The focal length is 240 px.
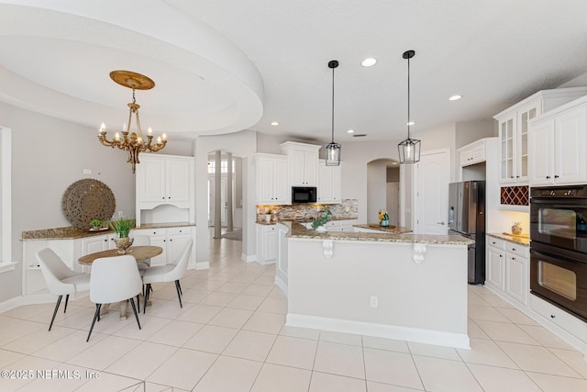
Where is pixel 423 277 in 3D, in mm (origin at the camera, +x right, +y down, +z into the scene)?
(1344, 845, 2531)

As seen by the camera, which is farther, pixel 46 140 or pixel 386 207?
pixel 386 207

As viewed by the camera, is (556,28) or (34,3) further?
(556,28)

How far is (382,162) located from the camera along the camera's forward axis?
837 centimetres

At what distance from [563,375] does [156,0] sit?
4.41m

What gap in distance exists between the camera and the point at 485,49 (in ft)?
7.88

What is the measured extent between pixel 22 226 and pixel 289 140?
493 centimetres

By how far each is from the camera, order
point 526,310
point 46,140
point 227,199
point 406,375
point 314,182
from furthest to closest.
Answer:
point 227,199
point 314,182
point 46,140
point 526,310
point 406,375

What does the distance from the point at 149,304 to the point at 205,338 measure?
4.34 ft

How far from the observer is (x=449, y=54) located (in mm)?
2498

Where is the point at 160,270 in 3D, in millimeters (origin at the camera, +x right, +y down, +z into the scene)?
(-1838, 1030, 3389)

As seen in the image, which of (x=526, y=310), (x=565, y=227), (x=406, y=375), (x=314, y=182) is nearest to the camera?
(x=406, y=375)

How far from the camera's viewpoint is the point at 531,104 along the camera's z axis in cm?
310

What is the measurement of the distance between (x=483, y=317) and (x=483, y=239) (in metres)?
1.41

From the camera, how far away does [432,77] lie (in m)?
2.98

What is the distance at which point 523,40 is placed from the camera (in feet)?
7.47

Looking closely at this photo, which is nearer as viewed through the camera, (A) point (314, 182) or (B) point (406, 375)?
(B) point (406, 375)

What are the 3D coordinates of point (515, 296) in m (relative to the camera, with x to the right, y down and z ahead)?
(2.95, 1.34, 3.25)

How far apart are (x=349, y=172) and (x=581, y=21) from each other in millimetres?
4720

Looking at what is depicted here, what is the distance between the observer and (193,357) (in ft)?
7.47

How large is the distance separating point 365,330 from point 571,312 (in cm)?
202

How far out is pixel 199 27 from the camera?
2.05 meters

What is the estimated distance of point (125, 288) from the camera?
2.68 metres
